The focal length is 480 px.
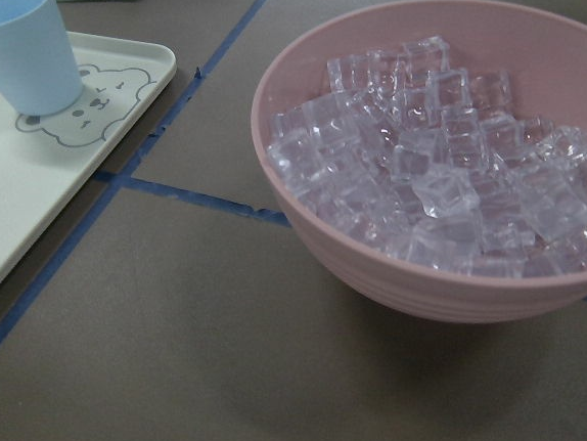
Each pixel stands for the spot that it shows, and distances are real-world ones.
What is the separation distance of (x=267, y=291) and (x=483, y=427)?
0.130 metres

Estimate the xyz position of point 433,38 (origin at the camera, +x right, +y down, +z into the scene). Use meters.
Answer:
(0.083, -0.108, 0.280)

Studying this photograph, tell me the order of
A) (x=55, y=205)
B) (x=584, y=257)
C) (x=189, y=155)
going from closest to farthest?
1. (x=584, y=257)
2. (x=55, y=205)
3. (x=189, y=155)

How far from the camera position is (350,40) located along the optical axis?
0.277m

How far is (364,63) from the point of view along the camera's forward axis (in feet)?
0.916

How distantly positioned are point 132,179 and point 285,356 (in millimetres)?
173

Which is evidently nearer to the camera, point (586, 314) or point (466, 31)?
point (586, 314)

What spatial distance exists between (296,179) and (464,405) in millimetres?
136

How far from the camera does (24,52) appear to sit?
34.4 centimetres

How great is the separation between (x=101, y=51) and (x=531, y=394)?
1.420 ft

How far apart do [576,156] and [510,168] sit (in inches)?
1.27

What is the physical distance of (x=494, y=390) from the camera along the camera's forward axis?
0.231 m

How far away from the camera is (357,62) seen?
0.278 metres

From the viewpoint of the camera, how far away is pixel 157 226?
0.309m

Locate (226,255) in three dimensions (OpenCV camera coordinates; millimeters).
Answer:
(-41, 21, 292)

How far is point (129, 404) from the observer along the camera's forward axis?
0.784 ft

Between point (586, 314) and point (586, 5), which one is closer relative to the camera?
point (586, 314)

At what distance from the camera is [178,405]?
0.237 meters

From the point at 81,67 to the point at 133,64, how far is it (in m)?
0.048

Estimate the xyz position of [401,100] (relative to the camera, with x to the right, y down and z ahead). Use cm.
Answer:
(6.4, -7.1, 27.9)

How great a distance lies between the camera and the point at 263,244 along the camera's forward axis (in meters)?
0.295

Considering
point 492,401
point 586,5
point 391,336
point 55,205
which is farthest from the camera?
point 586,5

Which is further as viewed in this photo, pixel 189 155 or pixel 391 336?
pixel 189 155
